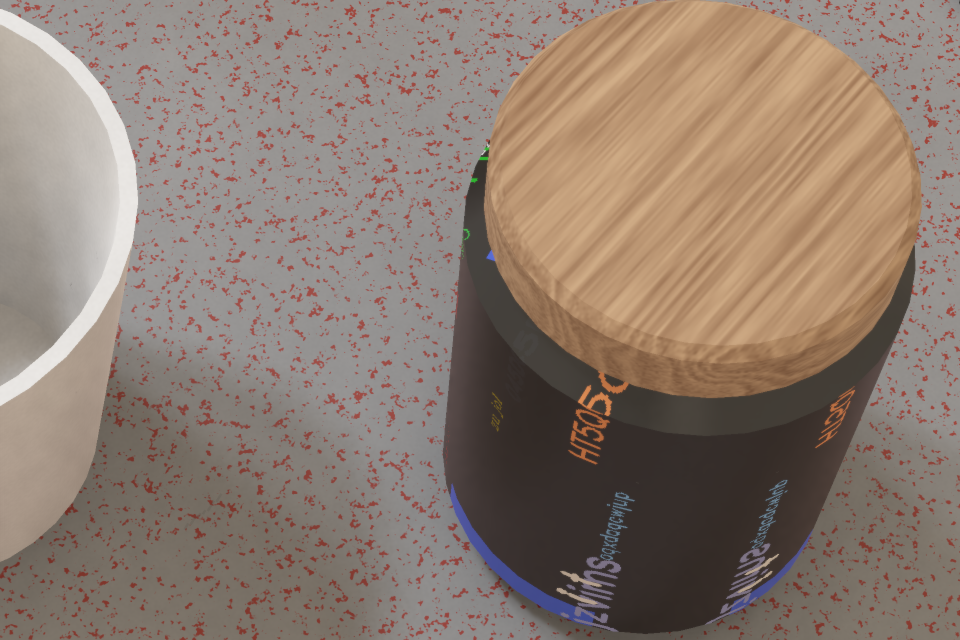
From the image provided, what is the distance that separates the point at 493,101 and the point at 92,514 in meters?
0.127

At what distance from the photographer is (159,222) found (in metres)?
0.475

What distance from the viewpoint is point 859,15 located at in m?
0.513

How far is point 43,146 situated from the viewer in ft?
1.361

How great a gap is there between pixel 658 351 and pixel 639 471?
0.110 ft

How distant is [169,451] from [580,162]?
5.07 inches

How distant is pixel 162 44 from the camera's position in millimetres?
498

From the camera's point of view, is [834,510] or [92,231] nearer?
[92,231]

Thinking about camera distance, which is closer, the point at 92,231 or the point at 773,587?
the point at 92,231

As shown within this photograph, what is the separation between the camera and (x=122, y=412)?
45.3 cm

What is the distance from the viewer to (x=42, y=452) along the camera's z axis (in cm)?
39.6

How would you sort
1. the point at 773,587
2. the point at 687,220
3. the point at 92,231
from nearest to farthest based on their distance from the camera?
the point at 687,220 < the point at 92,231 < the point at 773,587

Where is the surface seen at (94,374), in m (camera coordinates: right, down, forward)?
(-0.066, 0.009, 0.394)

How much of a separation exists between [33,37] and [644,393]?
0.414 ft

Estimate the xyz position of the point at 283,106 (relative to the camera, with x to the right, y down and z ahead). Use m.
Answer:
(-0.042, -0.046, 0.492)

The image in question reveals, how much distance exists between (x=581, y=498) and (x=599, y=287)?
0.172 ft

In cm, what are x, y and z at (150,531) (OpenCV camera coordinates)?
(-6.3, 4.1, 44.0)

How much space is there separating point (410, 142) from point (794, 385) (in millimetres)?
152

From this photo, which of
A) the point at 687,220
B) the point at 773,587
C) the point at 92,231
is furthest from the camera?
the point at 773,587

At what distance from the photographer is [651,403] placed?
35.7cm

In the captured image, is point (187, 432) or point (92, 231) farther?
point (187, 432)

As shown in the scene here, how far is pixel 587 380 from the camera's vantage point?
0.359 m

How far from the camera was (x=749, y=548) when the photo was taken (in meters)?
0.404
